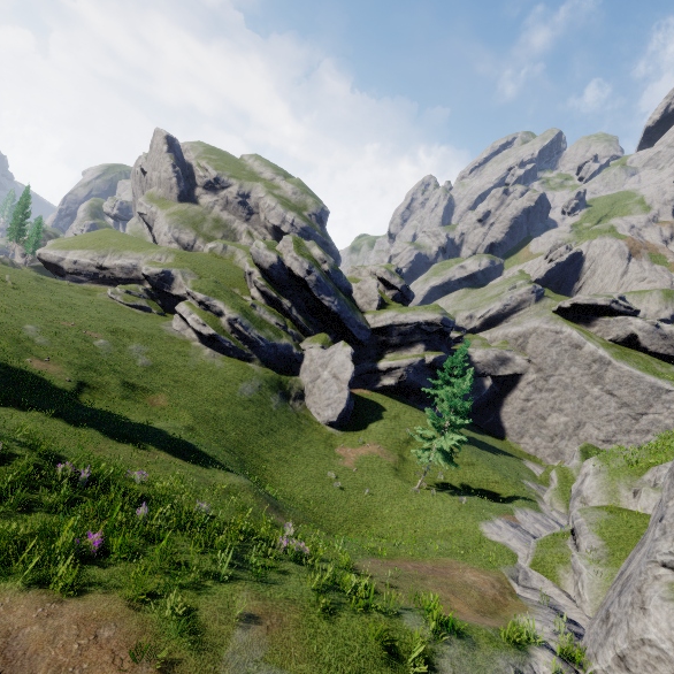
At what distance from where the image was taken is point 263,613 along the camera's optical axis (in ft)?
28.5

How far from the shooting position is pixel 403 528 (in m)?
24.8

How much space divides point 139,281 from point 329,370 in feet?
93.0

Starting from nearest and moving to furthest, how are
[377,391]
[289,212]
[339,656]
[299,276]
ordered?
[339,656] → [299,276] → [377,391] → [289,212]

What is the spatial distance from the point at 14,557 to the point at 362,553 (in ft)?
48.4

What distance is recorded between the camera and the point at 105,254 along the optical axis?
157ft

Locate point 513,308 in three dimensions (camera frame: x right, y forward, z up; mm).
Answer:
(31053, 64843, 5001)

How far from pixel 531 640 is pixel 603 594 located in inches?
279

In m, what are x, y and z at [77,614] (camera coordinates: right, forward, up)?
(-4.99, 7.07, -5.34)

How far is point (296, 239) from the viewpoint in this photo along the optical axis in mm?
47060

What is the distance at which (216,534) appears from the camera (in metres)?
12.6

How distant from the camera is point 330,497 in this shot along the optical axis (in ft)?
89.9

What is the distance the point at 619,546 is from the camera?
17.4 meters

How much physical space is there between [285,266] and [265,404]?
18098 millimetres

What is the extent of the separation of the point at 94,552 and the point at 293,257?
3839cm

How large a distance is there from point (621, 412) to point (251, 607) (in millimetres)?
46913

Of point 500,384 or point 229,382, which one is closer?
point 229,382

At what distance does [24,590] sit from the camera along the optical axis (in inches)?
288

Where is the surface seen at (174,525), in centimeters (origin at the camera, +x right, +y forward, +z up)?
(-539, 1215, -621)

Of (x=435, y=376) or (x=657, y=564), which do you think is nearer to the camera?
(x=657, y=564)

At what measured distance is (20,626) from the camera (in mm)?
6503

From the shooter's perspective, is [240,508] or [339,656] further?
[240,508]

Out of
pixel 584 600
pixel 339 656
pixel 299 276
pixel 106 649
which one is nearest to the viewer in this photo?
pixel 106 649
